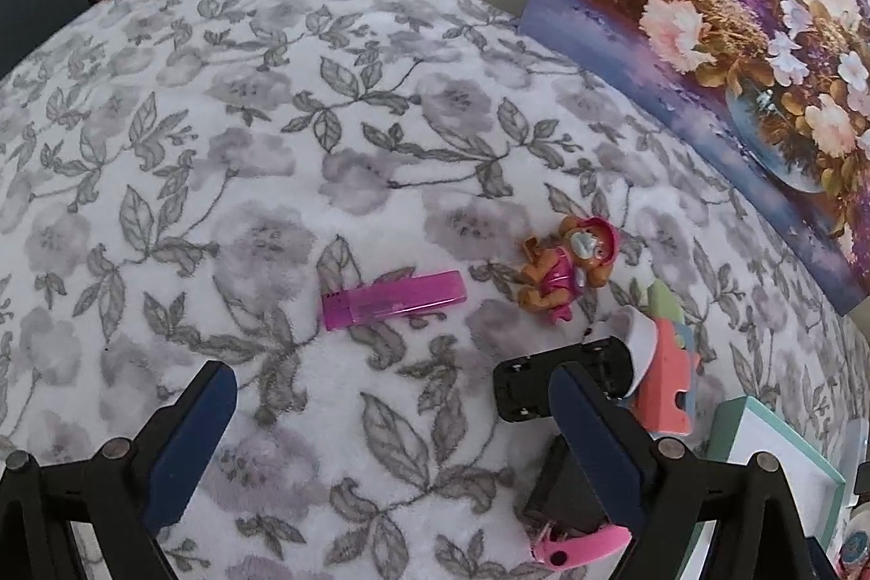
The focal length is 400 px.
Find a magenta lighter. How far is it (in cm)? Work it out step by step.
Position in the image: (394, 300)
Opposite edges: (321, 311), (465, 286)
Span in pixels = sqrt((465 - 321)**2 + (311 - 286)**2) = 146 px
Physical span ~ 8.2 cm
Depth = focal length * physical span / span in pixels = 400 * 8.2 / 146 = 22.5 cm
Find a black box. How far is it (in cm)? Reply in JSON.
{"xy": [560, 490], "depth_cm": 15.4}
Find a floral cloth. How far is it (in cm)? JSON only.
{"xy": [199, 173], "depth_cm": 24.9}
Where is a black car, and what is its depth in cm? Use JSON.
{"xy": [526, 386], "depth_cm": 18.8}
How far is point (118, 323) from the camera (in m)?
0.20
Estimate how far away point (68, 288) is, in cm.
20.1
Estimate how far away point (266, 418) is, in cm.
18.8
